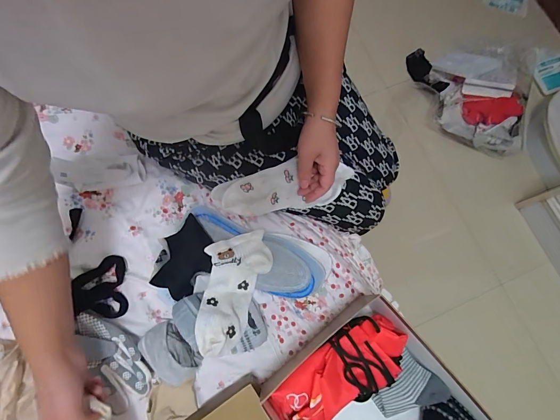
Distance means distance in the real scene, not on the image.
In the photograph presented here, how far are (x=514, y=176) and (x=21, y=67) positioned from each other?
56.53 inches

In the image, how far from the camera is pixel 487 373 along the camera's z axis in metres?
1.06

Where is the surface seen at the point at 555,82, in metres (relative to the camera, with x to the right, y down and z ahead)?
(1.091, -0.505, 1.245)

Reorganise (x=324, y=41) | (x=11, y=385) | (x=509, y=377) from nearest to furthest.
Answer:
(x=324, y=41), (x=11, y=385), (x=509, y=377)

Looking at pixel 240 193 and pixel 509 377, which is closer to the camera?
pixel 240 193

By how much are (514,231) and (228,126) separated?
1.21 metres

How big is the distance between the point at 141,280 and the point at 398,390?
1.434 ft

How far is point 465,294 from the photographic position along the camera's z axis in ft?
3.58

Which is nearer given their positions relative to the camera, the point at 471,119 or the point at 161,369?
the point at 161,369

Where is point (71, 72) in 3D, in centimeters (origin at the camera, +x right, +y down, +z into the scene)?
(-14.5, -9.5, 21.9)

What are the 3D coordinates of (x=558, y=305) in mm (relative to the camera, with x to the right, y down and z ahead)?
(953, 326, 1077)

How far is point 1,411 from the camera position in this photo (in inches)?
17.37

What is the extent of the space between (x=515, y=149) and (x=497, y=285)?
47.3 centimetres

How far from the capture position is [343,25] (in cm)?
39.0

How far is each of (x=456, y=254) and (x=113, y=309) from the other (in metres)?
1.10

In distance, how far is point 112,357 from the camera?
0.47 m

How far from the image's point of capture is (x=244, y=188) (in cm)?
50.8

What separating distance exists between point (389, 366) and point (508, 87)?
1.08 m

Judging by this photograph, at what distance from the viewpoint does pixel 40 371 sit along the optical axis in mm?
359

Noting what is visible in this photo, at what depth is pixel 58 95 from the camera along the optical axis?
0.738 ft

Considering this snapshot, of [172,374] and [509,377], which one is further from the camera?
[509,377]

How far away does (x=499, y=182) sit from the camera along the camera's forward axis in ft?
4.03

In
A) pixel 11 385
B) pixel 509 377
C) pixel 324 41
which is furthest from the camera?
pixel 509 377
